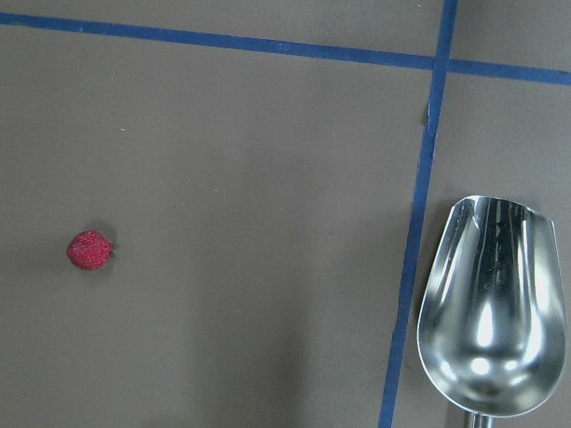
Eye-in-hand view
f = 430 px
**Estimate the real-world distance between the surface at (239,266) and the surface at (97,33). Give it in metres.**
0.221 m

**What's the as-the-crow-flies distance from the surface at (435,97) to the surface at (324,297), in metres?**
0.174 m

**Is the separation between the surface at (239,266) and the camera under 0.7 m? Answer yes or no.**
yes

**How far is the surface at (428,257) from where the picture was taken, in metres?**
0.326 m

